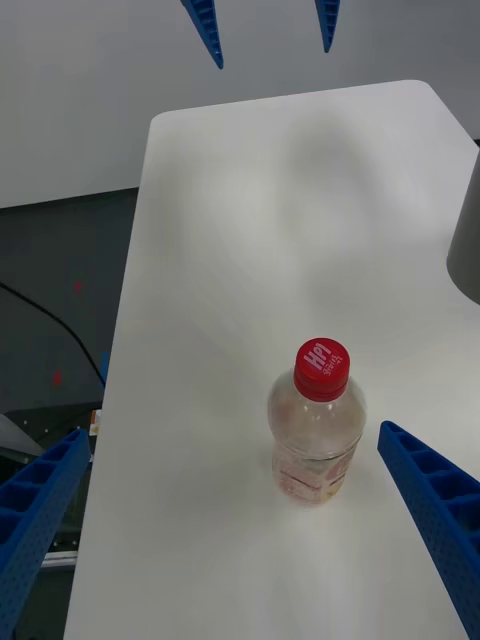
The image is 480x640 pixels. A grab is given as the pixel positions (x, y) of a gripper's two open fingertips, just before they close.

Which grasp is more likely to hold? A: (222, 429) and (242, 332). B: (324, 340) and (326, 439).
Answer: B

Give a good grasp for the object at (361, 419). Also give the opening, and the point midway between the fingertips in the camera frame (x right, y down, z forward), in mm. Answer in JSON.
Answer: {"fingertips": [[268, 377], [367, 409]], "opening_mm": 62, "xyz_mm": [49, 42, 238]}

